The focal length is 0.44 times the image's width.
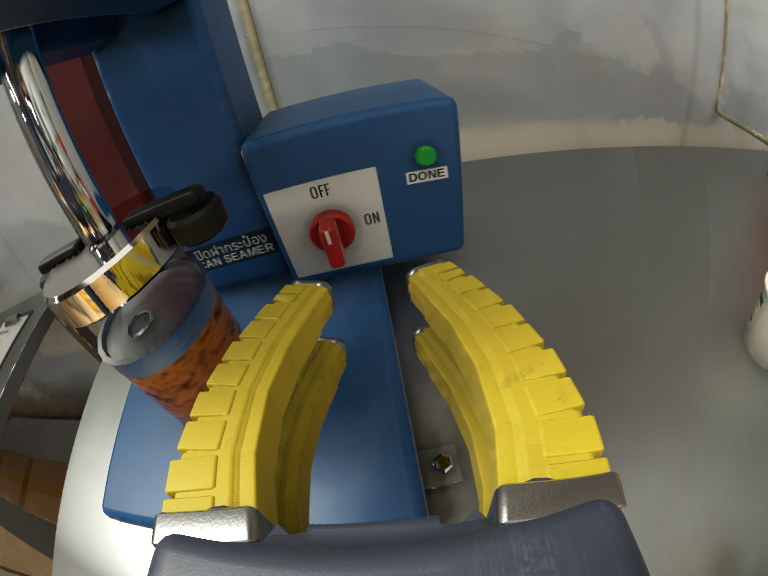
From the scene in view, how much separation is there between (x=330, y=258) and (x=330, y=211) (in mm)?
36

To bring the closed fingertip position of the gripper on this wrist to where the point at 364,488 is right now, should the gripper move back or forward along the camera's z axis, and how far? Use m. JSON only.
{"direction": "forward", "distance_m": 0.021}

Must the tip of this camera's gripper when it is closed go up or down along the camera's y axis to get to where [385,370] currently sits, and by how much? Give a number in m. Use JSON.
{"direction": "down", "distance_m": 0.042}

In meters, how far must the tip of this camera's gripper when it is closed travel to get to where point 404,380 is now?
0.119

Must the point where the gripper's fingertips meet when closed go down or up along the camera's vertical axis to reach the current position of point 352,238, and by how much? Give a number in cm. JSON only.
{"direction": "up", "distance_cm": 5.3}

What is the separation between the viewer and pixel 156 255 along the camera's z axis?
11.9 centimetres

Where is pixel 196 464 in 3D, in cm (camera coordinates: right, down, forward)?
(-4.3, 4.1, 6.1)

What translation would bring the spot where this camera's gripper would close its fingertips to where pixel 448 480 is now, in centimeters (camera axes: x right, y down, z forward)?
(4.5, 10.7, 3.9)

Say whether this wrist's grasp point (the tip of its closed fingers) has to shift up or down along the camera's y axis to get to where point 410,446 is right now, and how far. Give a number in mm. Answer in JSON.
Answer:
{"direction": "down", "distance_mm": 80}

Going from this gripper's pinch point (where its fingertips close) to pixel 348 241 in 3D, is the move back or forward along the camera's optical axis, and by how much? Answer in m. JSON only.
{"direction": "forward", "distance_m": 0.112}

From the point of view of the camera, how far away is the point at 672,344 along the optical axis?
21.3cm

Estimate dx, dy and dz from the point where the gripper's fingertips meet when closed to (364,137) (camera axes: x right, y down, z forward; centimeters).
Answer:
(-1.0, -11.8, 6.8)

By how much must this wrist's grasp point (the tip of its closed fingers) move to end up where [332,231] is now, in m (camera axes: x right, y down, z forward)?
(-0.032, -0.054, 0.081)

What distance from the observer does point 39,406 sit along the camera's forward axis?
3.784 feet

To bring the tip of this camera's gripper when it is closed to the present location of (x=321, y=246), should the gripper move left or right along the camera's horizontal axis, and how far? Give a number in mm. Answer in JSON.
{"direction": "left", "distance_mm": 45}

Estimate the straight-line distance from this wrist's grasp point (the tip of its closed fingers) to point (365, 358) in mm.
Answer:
95

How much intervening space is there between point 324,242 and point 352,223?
0.030 meters

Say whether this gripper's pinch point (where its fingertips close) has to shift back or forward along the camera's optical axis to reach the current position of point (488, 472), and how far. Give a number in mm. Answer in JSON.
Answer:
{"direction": "back", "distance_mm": 62}

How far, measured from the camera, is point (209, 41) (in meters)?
0.167

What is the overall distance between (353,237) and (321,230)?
36mm
